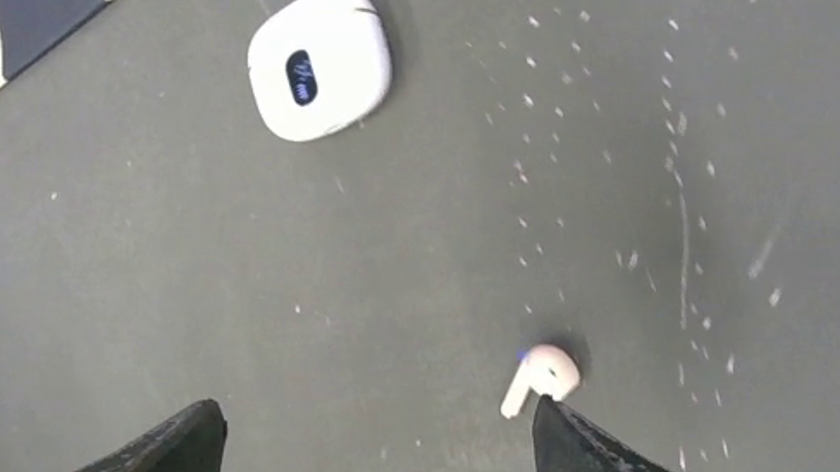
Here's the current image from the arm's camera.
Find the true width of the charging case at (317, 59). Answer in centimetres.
approx. 5 cm
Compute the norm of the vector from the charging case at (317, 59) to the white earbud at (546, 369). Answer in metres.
approx. 0.13 m
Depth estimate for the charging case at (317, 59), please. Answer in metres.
approx. 0.23 m
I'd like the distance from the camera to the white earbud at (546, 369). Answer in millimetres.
approx. 211 mm
